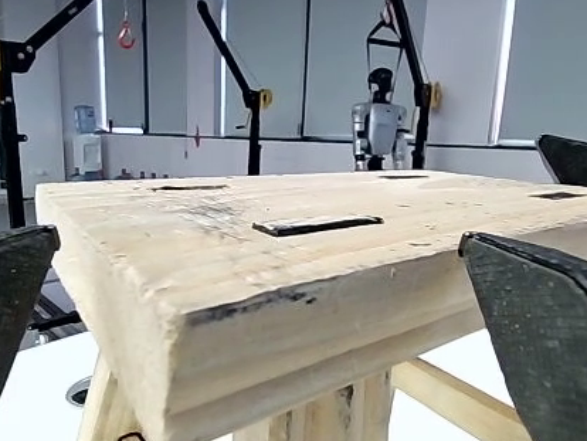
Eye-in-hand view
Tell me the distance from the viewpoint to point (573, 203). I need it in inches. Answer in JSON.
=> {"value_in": 6}
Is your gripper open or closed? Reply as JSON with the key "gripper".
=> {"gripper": "open"}
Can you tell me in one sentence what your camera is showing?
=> My camera shows a pale wooden stool-like piece with dark slots in its top close up between dark gripper fingers, with a humanoid robot hanging from a black frame in the room behind it.
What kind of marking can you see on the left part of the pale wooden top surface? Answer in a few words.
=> Dark scratchy scuff marks
